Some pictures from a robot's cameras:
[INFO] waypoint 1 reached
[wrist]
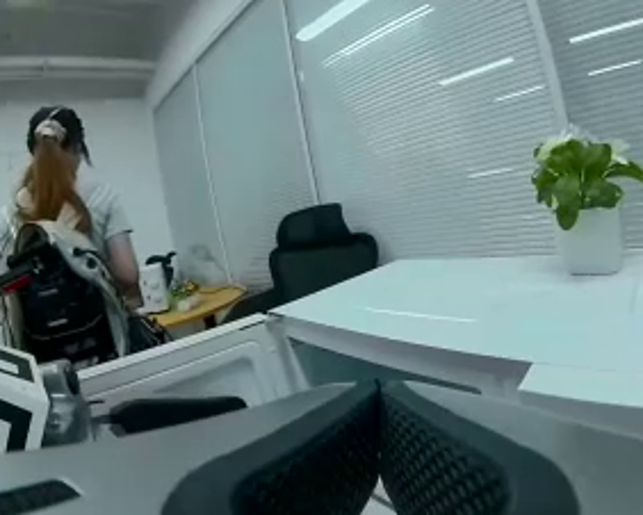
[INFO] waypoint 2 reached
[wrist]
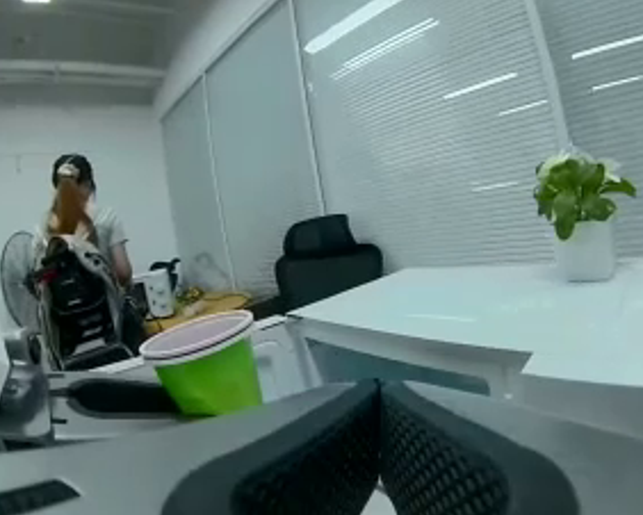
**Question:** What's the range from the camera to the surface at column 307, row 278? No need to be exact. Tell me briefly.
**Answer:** 1.6 m from the camera.

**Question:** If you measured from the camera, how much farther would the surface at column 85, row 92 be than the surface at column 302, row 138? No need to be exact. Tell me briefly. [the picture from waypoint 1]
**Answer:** Roughly 1.4 m farther from the camera.

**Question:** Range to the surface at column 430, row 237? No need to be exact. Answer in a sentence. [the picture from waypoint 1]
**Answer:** I'd estimate 1.3 m.

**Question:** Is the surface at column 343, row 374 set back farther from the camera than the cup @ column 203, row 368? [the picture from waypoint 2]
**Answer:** Yes.

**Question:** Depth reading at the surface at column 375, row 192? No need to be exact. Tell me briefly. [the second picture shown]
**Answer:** Around 1.5 m.

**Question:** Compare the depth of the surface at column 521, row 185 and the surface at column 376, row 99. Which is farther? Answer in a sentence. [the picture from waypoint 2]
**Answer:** That would be the surface at column 376, row 99.

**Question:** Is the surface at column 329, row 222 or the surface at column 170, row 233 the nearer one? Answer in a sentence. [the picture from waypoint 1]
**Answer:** The nearer one is the surface at column 329, row 222.

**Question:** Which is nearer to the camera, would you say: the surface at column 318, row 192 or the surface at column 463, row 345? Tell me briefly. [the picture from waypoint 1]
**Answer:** Looks like the surface at column 463, row 345.

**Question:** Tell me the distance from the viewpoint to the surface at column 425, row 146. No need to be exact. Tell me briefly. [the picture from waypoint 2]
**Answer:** 1.2 m, roughly.

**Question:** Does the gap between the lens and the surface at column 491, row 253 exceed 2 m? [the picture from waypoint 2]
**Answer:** No.

